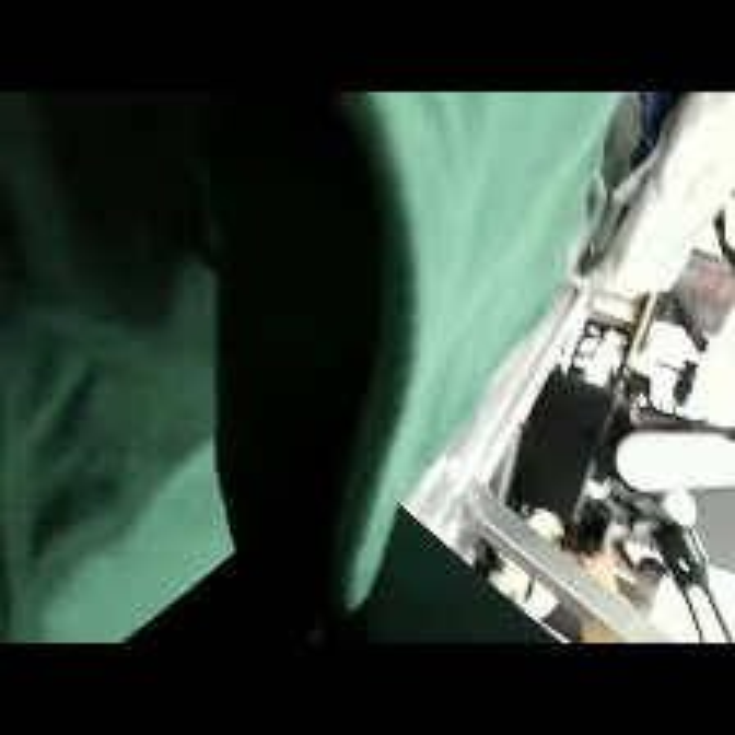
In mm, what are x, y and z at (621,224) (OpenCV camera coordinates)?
(314, -175, 884)

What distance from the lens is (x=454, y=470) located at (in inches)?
25.09

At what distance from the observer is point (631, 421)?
2.372 ft

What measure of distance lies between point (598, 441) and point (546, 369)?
8.9 centimetres

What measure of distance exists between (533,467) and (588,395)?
87mm

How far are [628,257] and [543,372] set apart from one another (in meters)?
0.240

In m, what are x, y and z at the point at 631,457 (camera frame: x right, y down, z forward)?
(0.259, 0.070, 0.706)

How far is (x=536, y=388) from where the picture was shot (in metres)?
0.744

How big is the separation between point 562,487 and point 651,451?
94 mm

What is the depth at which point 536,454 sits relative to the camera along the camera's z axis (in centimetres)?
75.1

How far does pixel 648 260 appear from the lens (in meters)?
0.916

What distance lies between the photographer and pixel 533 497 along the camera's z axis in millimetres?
785

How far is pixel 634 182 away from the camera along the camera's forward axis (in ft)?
2.751

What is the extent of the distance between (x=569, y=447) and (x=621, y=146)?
0.329 m

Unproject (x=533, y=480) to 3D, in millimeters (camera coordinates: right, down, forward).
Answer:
(187, 99, 772)

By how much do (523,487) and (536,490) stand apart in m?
0.014

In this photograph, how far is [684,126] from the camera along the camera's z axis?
779 millimetres

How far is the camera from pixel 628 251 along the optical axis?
2.941ft
